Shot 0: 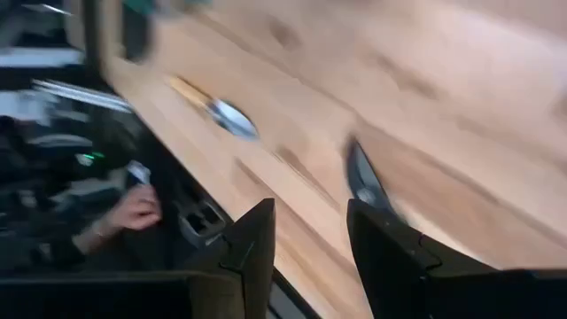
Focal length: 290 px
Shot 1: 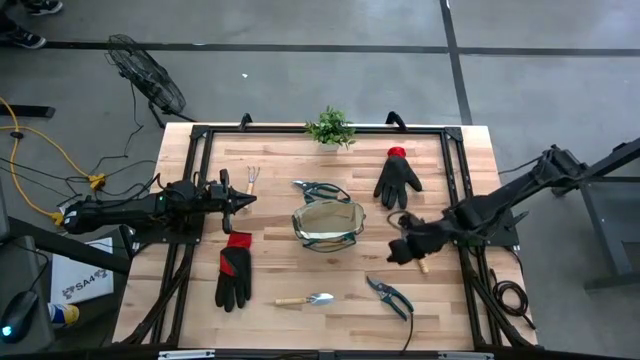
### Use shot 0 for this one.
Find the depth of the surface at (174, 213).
54.7 cm

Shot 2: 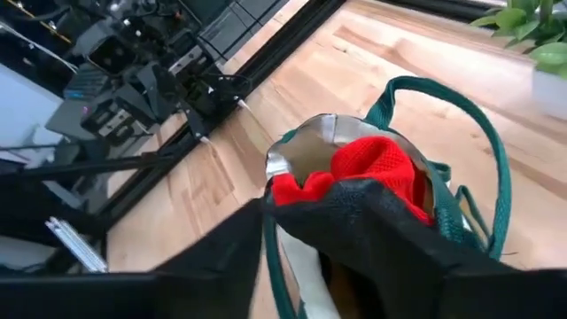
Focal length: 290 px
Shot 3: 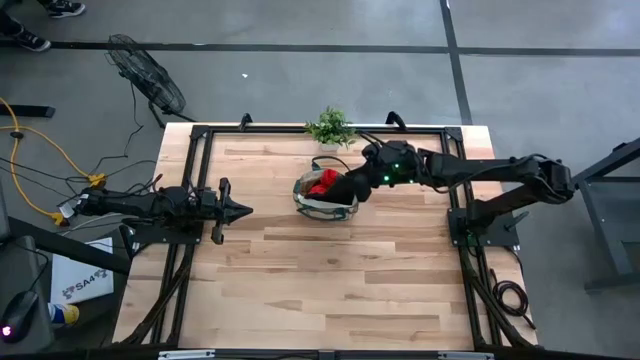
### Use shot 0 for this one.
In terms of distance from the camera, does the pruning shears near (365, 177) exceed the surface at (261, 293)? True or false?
true

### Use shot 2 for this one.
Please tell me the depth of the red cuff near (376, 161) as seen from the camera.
15.6 cm

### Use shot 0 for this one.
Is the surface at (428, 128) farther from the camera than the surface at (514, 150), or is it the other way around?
the surface at (428, 128)

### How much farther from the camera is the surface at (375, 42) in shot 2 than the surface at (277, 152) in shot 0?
16.1 cm

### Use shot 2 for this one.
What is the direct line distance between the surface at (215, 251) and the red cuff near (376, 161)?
11.3 cm

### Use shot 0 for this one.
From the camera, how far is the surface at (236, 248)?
6.7 cm

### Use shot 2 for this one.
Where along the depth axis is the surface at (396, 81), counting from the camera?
21.3 cm

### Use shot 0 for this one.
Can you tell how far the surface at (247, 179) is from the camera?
36.3 cm

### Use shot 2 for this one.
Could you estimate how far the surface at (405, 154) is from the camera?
16.0 cm

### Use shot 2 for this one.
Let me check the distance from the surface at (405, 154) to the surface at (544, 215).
18.8 cm

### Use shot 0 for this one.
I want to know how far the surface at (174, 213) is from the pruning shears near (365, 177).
42.3 cm

